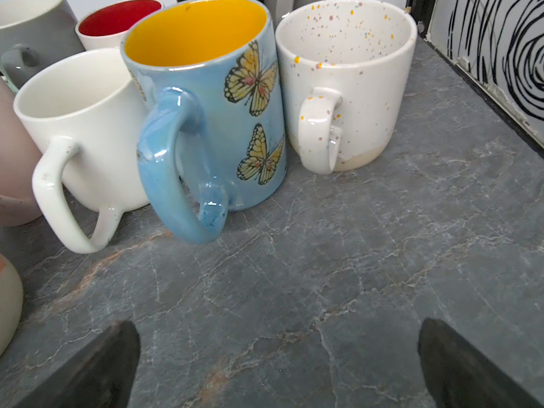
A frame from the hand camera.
Question: Determine whether the white speckled mug at (345,88) is within 0.06 meters of the end-effector fingertips.
Answer: Nope

